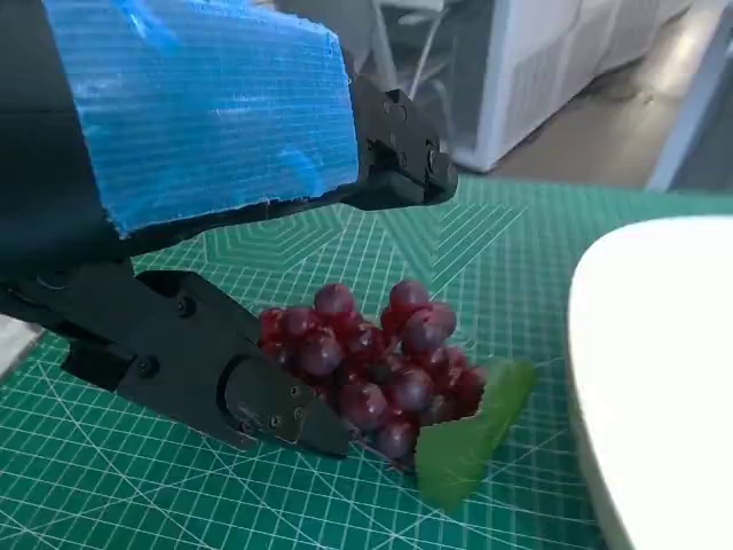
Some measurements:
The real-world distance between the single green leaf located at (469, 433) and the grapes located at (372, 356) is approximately 2.2 inches.
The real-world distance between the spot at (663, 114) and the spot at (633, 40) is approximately 26.0 inches.
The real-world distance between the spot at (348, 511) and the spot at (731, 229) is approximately 9.5 inches.
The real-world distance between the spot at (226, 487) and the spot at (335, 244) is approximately 6.9 inches.
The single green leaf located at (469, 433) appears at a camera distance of 6.7 inches.
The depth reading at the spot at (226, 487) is 8.3 inches.
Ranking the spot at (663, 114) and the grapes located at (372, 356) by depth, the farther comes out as the spot at (663, 114).
